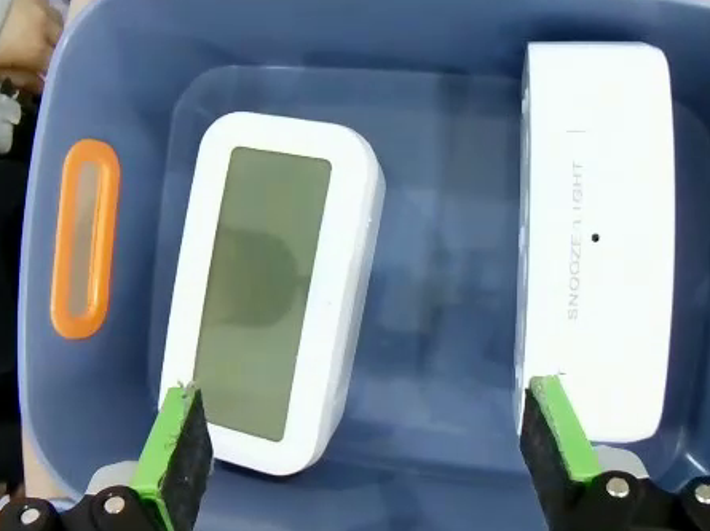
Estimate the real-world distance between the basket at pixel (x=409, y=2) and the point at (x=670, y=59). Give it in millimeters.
roughly 103 mm

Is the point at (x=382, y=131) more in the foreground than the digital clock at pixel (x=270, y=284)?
nope

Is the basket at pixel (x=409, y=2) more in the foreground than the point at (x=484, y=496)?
yep

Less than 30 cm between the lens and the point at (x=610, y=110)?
yep

